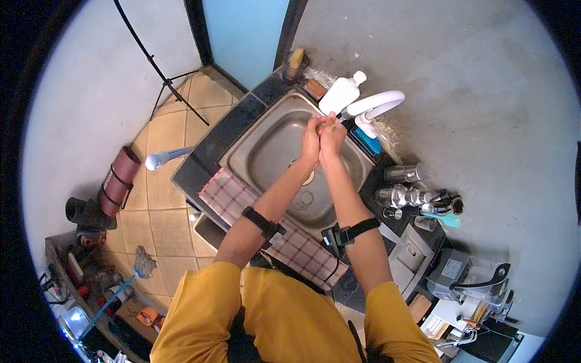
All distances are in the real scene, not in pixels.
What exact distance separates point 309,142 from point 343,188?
0.13 metres

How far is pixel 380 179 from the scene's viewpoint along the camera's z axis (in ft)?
2.33

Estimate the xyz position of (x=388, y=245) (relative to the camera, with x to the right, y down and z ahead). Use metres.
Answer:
(0.358, 0.266, 0.723)

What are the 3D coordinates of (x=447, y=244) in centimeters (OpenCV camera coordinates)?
(82.1, 35.5, 81.1)

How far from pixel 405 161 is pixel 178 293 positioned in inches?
31.74

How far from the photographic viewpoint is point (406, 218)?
0.74 meters

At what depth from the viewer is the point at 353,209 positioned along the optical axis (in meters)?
0.37

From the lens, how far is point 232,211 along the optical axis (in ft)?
1.80

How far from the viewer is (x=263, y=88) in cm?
59.1

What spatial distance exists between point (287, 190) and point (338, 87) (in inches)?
14.02

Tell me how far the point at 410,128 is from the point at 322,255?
52.4 centimetres

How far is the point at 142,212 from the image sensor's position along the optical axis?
46.17 inches

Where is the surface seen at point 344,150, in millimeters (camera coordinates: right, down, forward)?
(150, -130, 721)

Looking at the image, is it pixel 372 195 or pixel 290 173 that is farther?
pixel 372 195

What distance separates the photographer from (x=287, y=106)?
628mm

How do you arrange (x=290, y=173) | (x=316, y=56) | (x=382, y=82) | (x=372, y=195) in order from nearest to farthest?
(x=290, y=173)
(x=382, y=82)
(x=316, y=56)
(x=372, y=195)

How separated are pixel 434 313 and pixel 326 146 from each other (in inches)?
47.18

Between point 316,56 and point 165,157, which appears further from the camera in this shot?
point 316,56

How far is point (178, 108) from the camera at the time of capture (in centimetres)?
119.2

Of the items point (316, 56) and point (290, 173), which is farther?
point (316, 56)

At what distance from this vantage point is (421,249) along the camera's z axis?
0.79 metres

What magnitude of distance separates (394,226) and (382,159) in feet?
0.95

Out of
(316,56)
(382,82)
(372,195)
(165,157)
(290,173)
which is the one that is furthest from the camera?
(372,195)
